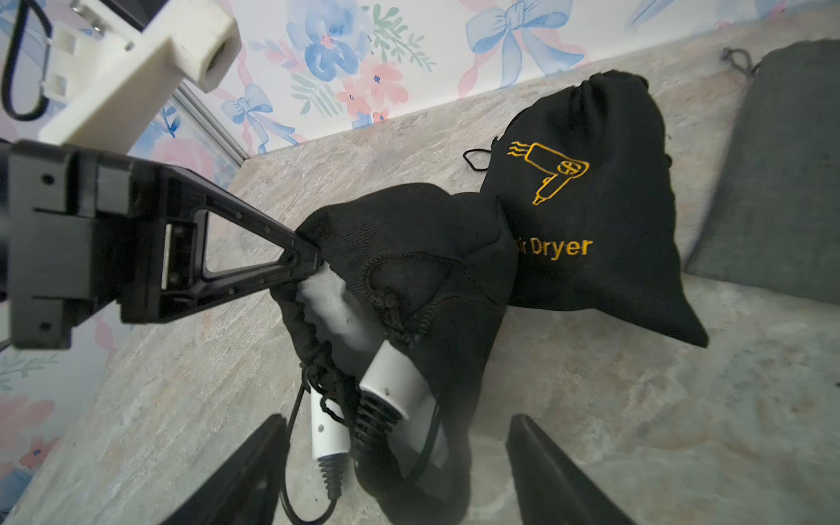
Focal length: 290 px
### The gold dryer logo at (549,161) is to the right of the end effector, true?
Yes

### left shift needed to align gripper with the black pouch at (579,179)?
No

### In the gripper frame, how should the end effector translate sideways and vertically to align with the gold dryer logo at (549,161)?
Right by 14.0 cm / up by 4.3 cm

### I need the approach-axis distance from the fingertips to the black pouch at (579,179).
Approx. 20.5 cm

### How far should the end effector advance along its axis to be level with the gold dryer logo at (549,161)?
Approx. 23.1 cm

